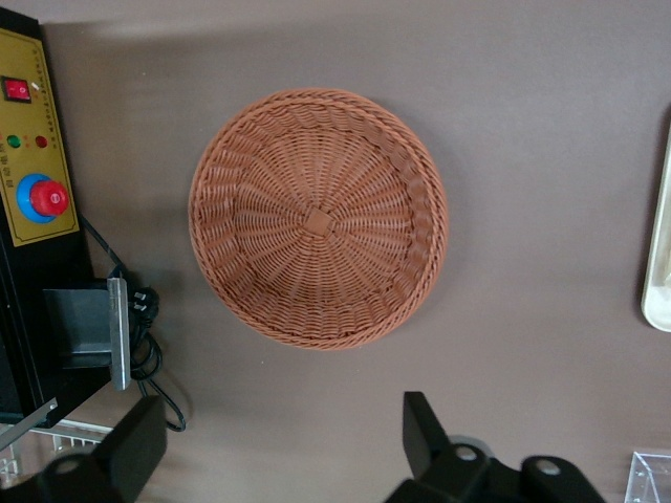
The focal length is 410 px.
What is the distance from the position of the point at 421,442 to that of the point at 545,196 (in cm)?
41.6

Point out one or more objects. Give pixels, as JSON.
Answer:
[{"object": "tray", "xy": [661, 262]}]

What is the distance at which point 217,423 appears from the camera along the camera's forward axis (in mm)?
613

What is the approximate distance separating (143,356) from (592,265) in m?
0.612

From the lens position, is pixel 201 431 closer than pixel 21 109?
No

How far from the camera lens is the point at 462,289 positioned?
0.499 meters

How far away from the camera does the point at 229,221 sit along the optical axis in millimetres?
501

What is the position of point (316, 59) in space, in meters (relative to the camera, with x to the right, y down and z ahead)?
(-0.025, -0.224, 0.458)

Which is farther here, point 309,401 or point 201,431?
point 201,431

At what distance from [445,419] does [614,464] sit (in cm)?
22.3

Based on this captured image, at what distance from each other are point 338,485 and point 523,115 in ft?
1.844

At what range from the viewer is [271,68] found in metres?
0.468

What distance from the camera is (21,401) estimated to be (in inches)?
18.02

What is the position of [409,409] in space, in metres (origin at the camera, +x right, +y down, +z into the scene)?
(0.024, 0.051, 0.135)

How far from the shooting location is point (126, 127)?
51.4 cm

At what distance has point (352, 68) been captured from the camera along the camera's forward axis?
454 millimetres

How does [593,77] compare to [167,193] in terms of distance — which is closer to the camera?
[593,77]

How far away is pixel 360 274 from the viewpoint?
1.642 ft
